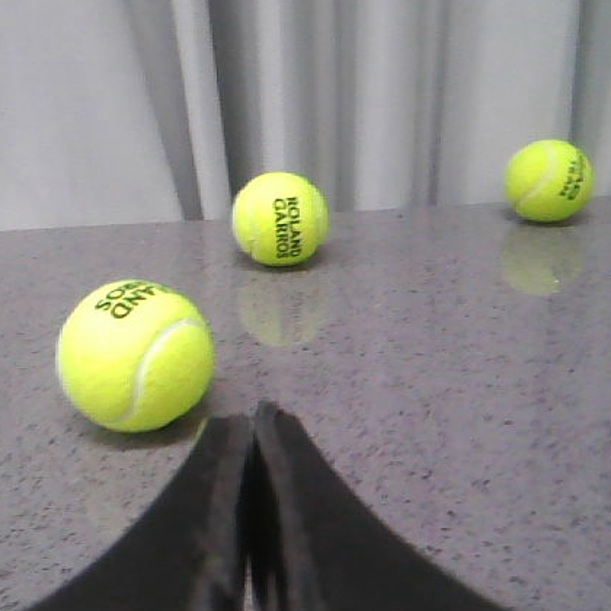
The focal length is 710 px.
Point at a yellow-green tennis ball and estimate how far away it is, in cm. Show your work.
Pixel: (134, 344)
Edge pixels: (80, 410), (189, 301)
Apparent size = sqrt((189 - 80)^2 + (410 - 301)^2) = 154 px
True size ≈ 6.6 cm
Distance from the camera = focal length * true size / apparent size = 710 * 6.6 / 154 = 30.4 cm
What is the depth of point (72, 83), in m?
0.606
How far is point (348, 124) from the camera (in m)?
0.644
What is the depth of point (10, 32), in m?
0.590
